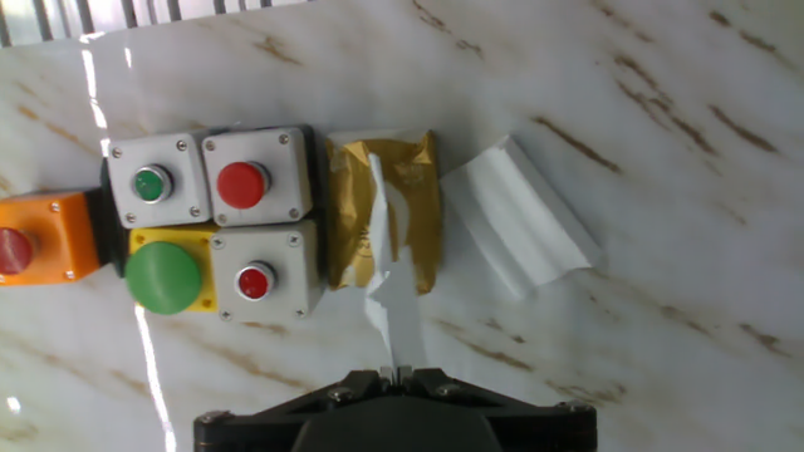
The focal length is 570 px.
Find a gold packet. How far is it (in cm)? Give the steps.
Location: (406, 155)
Opposite edges: (329, 213), (439, 212)
Size in the image = sqrt((439 - 329)^2 + (213 - 212)^2) = 110 px
Physical size ≈ 9.2 cm
Distance = focal length * physical size / size in the image = 570 * 9.2 / 110 = 47.7 cm
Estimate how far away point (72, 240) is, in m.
0.47
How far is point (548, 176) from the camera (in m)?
0.48
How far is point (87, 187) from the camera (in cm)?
51.1
